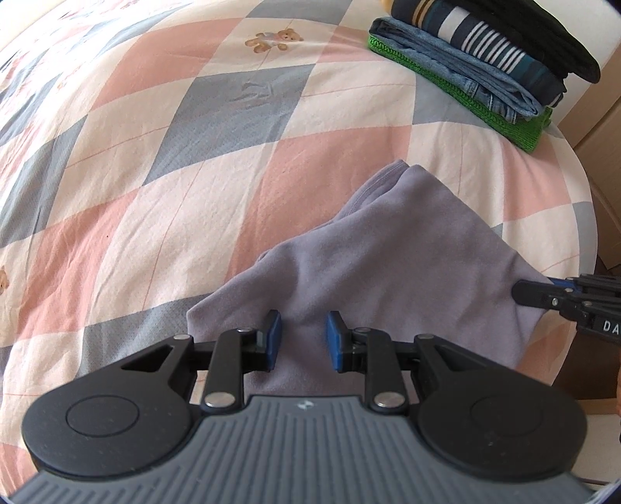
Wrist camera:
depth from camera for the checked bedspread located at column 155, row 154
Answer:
About 249 mm.
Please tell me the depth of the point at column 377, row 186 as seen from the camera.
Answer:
Roughly 210 mm.
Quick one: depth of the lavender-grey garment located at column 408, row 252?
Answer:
Maybe 184 mm.
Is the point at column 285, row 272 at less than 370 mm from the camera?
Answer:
Yep
